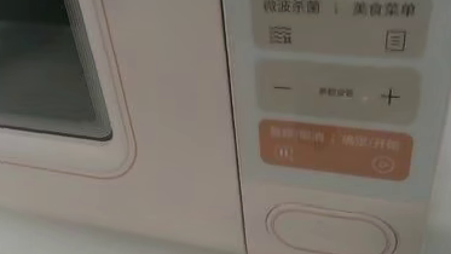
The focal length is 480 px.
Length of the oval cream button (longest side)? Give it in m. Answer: about 0.057 m
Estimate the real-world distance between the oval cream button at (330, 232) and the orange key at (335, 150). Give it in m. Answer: about 0.045 m
